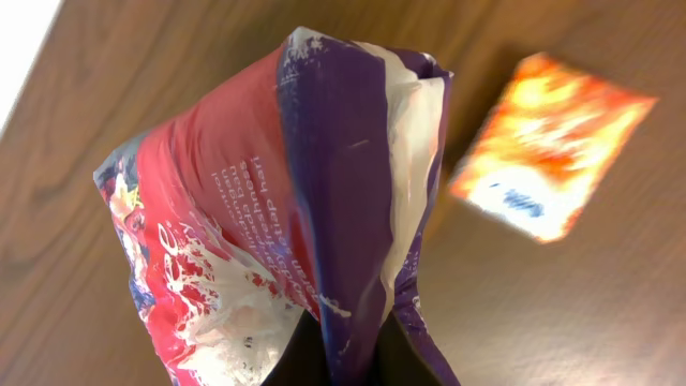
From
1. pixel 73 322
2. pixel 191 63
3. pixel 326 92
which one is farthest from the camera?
pixel 73 322

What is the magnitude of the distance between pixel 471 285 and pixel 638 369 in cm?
8.7

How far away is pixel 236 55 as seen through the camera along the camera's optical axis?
0.240 m

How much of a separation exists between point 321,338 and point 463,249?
15.0 cm

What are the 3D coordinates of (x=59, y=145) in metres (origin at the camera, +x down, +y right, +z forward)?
(-0.039, -0.236, 0.289)

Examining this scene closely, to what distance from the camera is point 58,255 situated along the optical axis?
29.1 centimetres

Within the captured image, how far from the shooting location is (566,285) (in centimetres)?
18.2

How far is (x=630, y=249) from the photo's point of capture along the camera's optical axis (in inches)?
6.85

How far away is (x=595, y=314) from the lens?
17.8cm

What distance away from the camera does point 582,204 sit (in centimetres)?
18.0

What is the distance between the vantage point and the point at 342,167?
0.066 metres

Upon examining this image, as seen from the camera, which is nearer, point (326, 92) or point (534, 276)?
point (326, 92)

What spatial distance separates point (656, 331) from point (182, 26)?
34.2 cm

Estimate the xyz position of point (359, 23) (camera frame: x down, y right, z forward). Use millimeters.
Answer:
(-104, 12, 214)

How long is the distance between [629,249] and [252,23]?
0.259 meters

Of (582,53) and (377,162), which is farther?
(582,53)

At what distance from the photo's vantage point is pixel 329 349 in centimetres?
6.2
